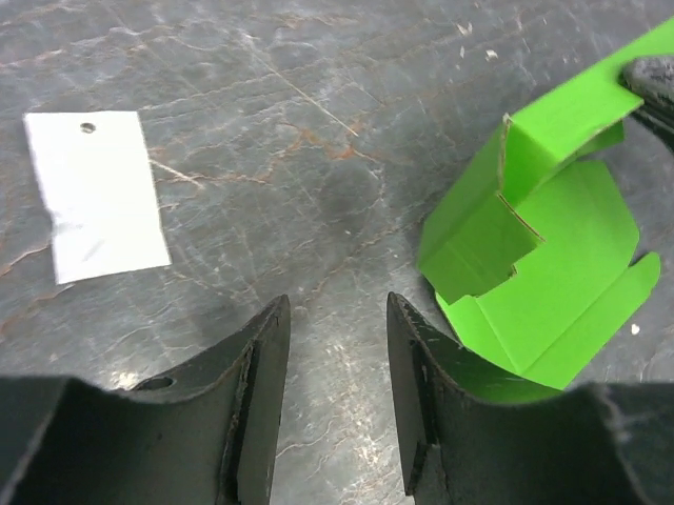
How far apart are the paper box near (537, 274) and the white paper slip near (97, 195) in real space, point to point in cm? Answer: Somewhere around 23.7 cm.
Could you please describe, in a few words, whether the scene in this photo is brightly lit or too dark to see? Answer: Brightly lit
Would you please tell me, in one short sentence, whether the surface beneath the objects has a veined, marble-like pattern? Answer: Yes, the grey surface has a veined, marble-like pattern.
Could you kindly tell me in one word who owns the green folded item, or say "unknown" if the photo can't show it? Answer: Unknown
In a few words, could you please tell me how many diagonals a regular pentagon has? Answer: Five diagonals
